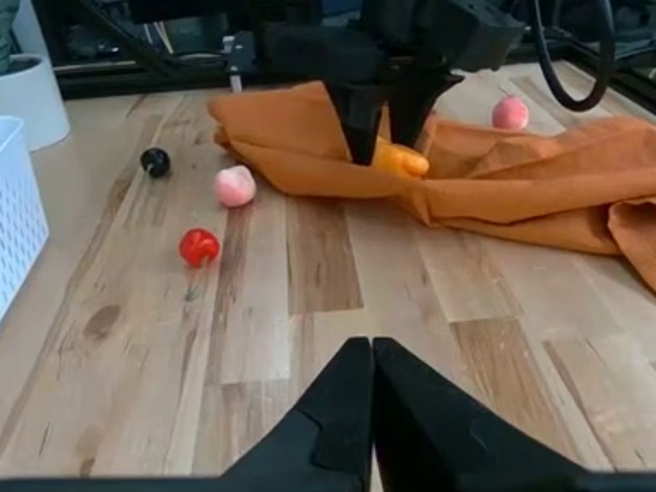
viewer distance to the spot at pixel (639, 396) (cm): 26
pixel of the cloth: (502, 201)
